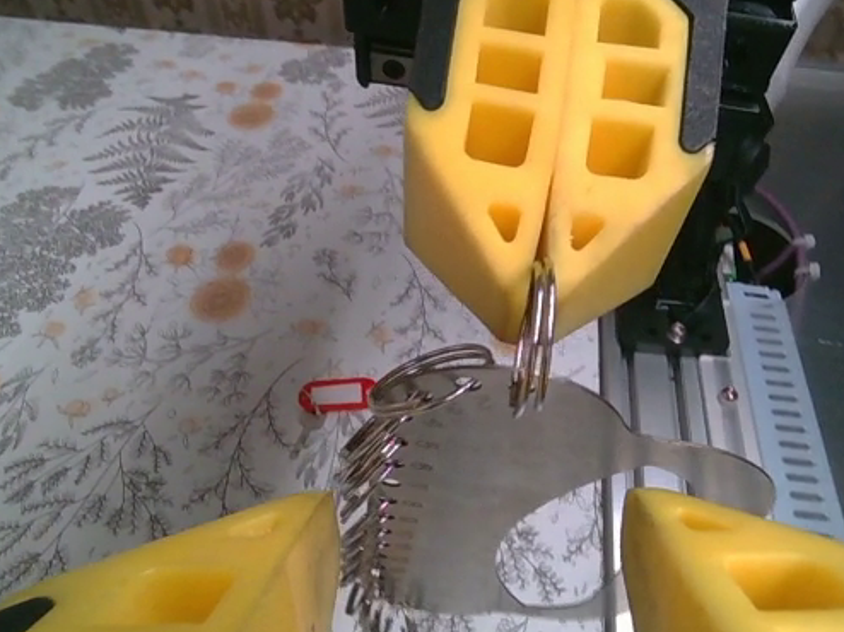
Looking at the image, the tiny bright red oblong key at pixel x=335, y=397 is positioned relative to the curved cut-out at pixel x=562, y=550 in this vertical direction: up.
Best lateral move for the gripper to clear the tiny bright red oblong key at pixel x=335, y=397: right.
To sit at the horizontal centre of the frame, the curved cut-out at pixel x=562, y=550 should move left.
